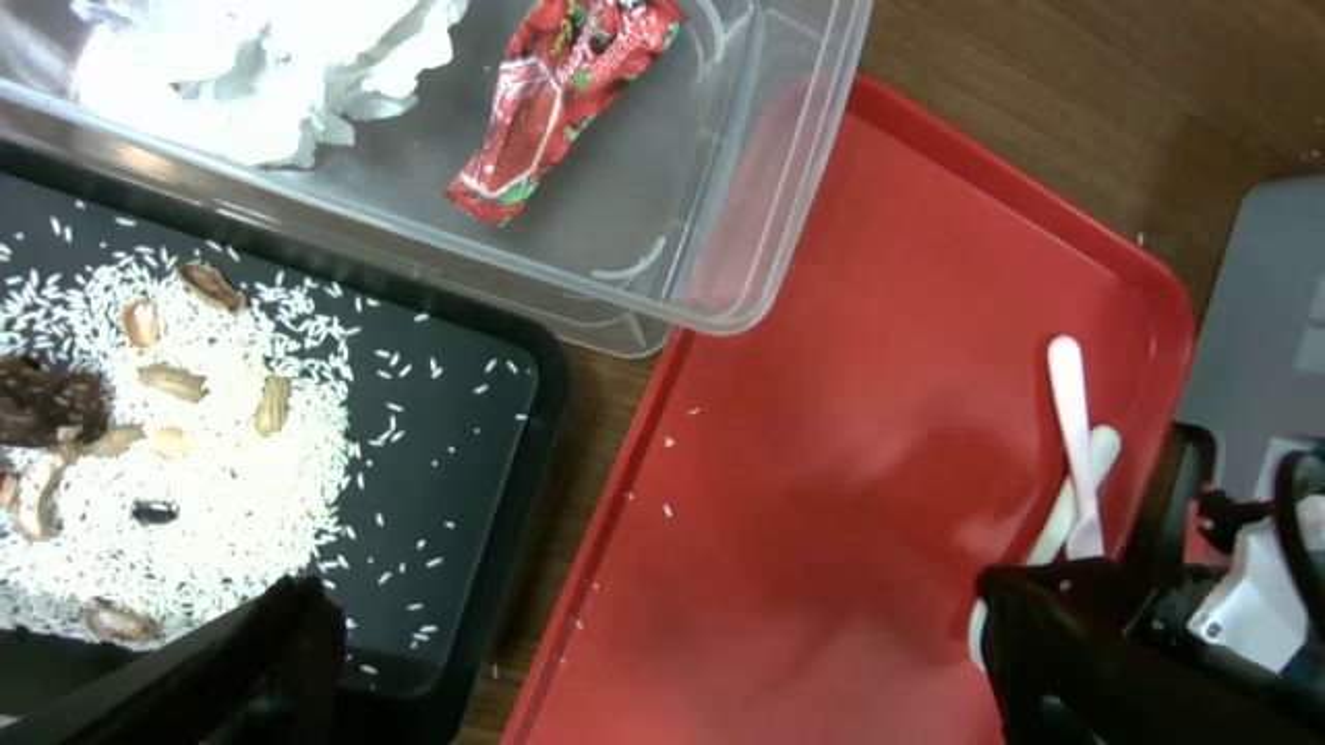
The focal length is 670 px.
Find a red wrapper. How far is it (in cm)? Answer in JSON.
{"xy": [586, 44], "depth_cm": 29.0}
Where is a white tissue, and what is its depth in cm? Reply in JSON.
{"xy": [241, 79], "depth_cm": 25.2}
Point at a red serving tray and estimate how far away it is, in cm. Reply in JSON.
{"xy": [839, 468], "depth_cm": 34.7}
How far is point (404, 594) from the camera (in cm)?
29.1
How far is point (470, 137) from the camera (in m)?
0.292
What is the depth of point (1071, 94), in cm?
38.4
